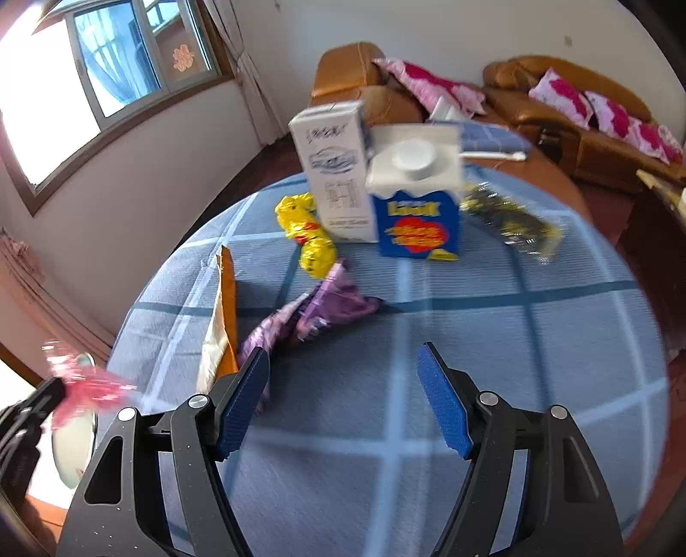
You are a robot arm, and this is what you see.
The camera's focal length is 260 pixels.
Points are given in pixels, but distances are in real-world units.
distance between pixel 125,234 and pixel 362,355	140.7 centimetres
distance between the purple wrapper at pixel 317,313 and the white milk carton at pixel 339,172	11.5 centimetres
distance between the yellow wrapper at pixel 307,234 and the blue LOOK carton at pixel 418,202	11.1 centimetres
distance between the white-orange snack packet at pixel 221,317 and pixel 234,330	1.6 centimetres
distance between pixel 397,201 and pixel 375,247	6.5 centimetres
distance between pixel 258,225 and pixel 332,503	30.0 centimetres
